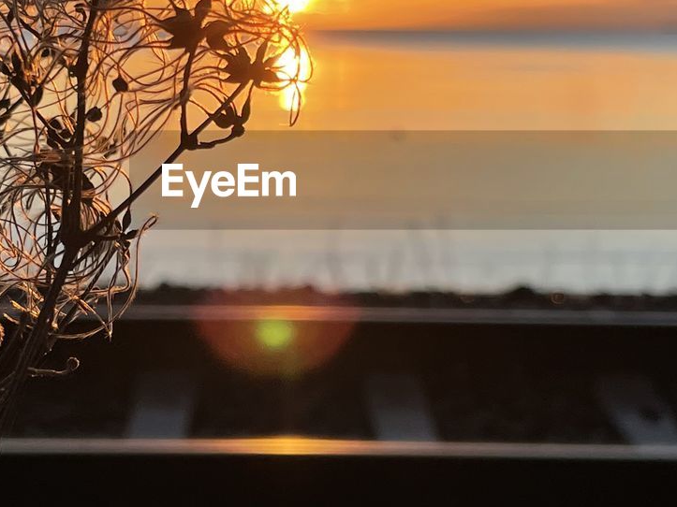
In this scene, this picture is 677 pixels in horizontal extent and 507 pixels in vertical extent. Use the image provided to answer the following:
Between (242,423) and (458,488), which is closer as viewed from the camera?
(458,488)

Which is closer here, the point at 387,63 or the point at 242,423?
the point at 242,423

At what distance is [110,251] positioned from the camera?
0.96m

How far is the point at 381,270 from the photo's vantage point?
4690 mm

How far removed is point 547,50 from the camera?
22.8 meters

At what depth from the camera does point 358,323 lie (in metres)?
3.16

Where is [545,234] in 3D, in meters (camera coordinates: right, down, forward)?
(1.27, -0.12, 5.85)

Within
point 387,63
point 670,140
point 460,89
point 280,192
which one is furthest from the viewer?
point 387,63

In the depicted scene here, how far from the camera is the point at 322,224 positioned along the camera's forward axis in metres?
5.93

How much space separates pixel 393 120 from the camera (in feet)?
32.4

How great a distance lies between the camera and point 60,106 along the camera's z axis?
0.93m

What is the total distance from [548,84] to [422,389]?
12.6m

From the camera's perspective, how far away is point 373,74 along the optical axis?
556 inches

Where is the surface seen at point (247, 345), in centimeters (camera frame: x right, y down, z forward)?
(-30, 30, 315)

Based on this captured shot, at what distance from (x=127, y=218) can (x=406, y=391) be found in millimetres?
2207

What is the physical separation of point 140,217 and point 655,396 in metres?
2.71

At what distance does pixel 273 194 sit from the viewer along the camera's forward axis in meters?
6.56

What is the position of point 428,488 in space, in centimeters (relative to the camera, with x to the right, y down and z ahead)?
(22, 59, 242)

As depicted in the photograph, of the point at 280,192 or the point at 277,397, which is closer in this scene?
the point at 277,397

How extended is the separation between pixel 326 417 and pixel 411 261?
2.10 meters

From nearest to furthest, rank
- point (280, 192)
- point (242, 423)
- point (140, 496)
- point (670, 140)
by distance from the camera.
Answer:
point (140, 496)
point (242, 423)
point (280, 192)
point (670, 140)

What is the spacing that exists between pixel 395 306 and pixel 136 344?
42.9 inches

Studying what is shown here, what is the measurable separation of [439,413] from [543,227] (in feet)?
10.6
